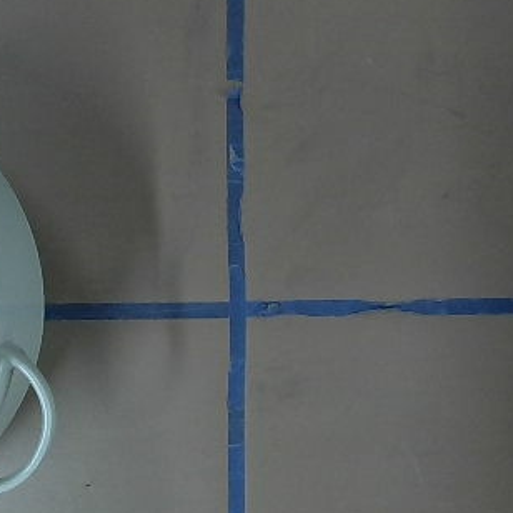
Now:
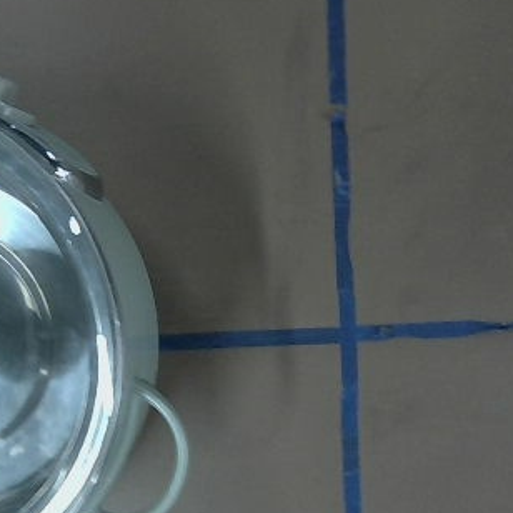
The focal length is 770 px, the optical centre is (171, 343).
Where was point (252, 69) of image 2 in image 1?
[149, 40]
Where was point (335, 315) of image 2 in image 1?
[225, 290]
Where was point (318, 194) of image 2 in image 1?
[212, 169]
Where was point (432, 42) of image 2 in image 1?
[327, 22]
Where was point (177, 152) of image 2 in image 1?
[72, 121]
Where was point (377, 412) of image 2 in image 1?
[263, 387]
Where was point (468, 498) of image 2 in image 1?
[349, 473]
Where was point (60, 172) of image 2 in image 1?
out of view
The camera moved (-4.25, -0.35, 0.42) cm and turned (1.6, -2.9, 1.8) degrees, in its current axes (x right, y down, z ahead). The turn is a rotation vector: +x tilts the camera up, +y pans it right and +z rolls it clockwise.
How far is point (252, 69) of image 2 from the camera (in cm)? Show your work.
In image 1: (149, 40)
Lens distortion: small
With the camera's turn undone = (149, 40) rotated by (-1.6, 2.9, -1.8) degrees = (179, 65)
Parallax in x = 179 − 252 = -73 px
Pixels from centre = 179 − 171 = 8 px
Depth = (focal length × move right − pixels from centre × move ahead) / parallax = (770 × (-4.25) − 8 × 0.42) / (-73) = (-3272.5 − 3.36) / (-73) = -3275.86 / (-73) = 44.9 cm
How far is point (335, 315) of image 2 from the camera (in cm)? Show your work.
In image 1: (225, 290)
Lens distortion: small
With the camera's turn undone = (225, 290) rotated by (-1.6, 2.9, -1.8) degrees = (263, 309)
Parallax in x = 263 − 335 = -72 px
Pixels from centre = 263 − 171 = 92 px
Depth = (focal length × move right − pixels from centre × move ahead) / parallax = (770 × (-4.25) − 92 × 0.42) / (-72) = (-3272.5 − 38.64) / (-72) = -3311.14 / (-72) = 46.0 cm
